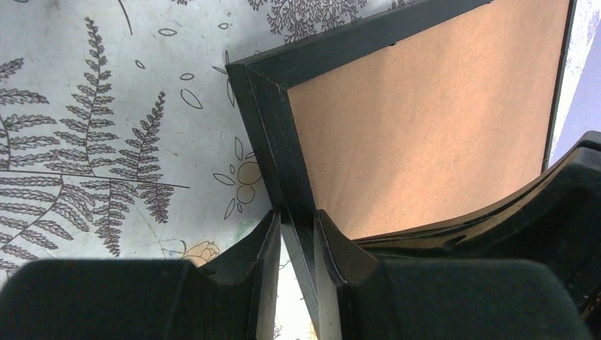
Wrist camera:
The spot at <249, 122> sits 12.8 cm from the camera.
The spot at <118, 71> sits 9.7 cm from the camera.
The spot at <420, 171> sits 21.8 cm from the camera.
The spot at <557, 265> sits 7.4 cm from the camera.
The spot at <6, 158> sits 8.5 cm from the camera.
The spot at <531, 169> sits 39.7 cm from the camera.
